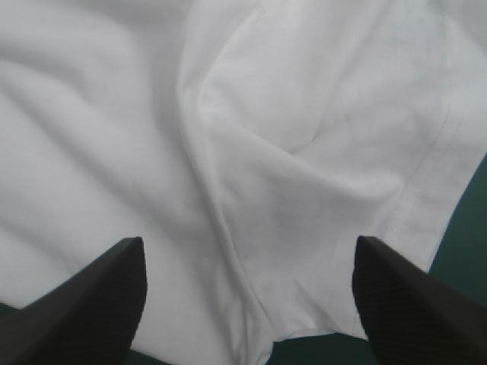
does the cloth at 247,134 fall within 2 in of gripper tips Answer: No.
